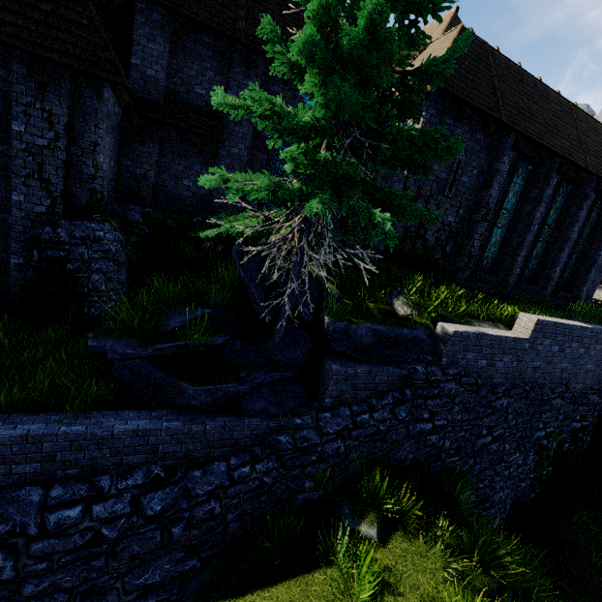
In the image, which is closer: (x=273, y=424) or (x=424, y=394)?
(x=273, y=424)

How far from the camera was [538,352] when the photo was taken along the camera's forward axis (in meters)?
9.08

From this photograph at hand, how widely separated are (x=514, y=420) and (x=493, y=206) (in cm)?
793

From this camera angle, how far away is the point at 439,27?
21.3 metres

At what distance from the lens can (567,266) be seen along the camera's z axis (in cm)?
1527

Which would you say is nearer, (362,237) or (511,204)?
(362,237)

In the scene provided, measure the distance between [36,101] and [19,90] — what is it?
0.98 feet

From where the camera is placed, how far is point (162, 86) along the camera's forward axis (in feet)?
32.5

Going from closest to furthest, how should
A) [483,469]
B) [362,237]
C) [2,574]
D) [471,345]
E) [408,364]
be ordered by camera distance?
1. [2,574]
2. [408,364]
3. [471,345]
4. [483,469]
5. [362,237]

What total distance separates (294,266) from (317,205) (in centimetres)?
247

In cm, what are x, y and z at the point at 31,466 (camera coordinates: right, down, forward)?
(-426, 263, 492)

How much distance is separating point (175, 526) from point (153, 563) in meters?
0.70

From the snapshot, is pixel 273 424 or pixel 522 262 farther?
pixel 522 262

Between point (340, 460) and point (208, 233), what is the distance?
5540mm

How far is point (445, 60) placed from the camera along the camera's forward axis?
5.33 metres

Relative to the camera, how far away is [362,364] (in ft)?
23.0

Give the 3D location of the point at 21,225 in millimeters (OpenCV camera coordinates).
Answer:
(-6595, -1766, 7379)

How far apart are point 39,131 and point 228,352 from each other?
21.4 feet

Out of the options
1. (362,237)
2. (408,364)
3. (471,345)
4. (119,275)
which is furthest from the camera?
(362,237)

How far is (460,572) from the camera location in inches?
216

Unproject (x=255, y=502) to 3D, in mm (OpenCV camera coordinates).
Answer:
(-938, 4112, 6298)

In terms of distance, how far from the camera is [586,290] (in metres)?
16.4

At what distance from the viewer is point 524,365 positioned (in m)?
9.01
